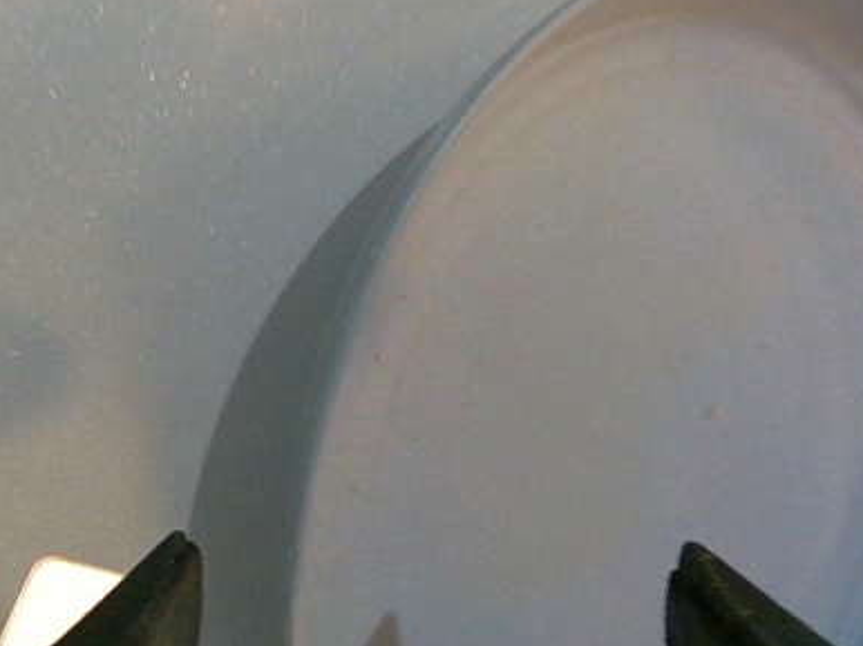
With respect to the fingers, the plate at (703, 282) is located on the right.
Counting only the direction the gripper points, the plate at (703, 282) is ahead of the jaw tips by 84 millimeters.
